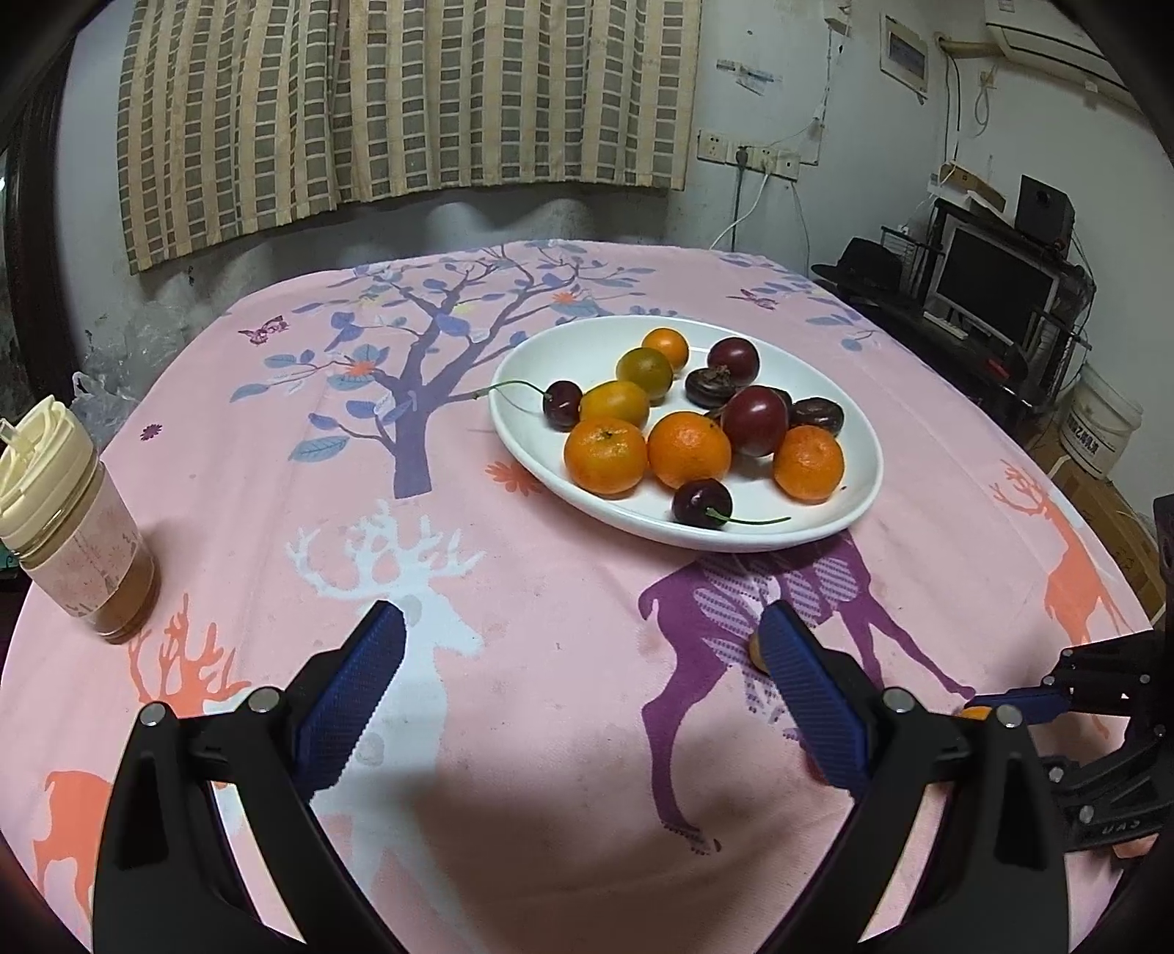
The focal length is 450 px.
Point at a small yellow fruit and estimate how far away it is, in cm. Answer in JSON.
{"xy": [617, 398], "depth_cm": 25.1}
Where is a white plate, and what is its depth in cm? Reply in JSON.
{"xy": [580, 352], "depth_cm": 33.9}
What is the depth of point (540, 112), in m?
0.75
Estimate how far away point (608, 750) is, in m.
0.15
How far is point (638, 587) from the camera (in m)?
0.20
